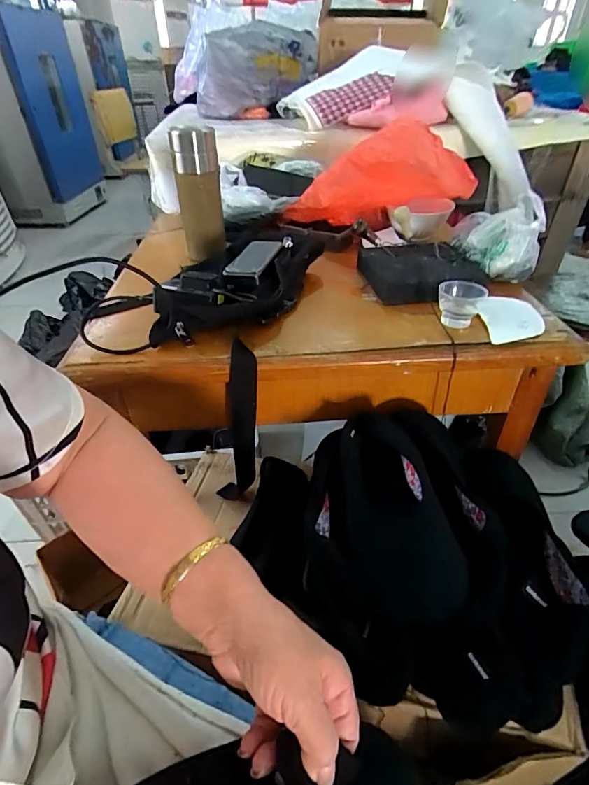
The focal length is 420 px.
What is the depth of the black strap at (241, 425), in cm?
55.4
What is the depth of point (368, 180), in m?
0.665
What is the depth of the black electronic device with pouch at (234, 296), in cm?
57.9
